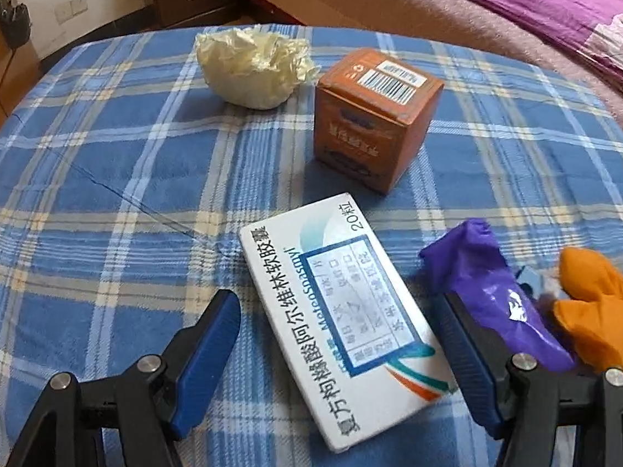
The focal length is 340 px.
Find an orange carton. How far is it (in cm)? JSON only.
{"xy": [374, 105], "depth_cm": 13.0}
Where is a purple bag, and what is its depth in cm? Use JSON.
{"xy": [466, 264], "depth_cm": 12.0}
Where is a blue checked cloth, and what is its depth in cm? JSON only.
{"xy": [90, 236], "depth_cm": 13.8}
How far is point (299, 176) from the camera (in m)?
0.17
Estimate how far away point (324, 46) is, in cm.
24.5
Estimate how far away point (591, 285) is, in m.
0.11
